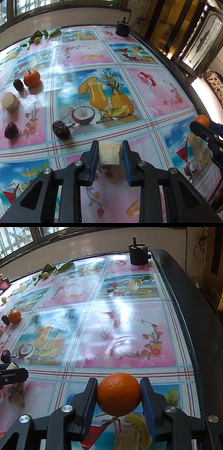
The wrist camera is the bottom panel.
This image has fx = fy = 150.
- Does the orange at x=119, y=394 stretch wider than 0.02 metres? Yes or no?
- Yes
